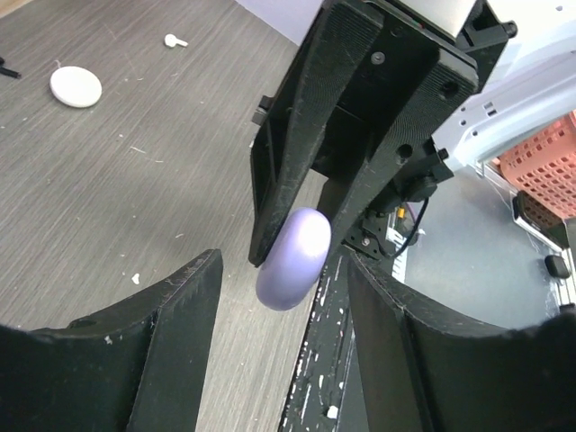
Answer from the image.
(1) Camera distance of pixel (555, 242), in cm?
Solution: Around 76.2 centimetres.
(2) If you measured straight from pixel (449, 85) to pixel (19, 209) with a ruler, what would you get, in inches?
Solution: approx 14.4 inches
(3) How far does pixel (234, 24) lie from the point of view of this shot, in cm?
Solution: Roughly 58.7 centimetres from the viewpoint.
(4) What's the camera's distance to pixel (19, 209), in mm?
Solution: 323 millimetres or so.
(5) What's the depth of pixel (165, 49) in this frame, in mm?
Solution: Approximately 491 millimetres.
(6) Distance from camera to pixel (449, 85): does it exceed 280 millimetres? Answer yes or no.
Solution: no
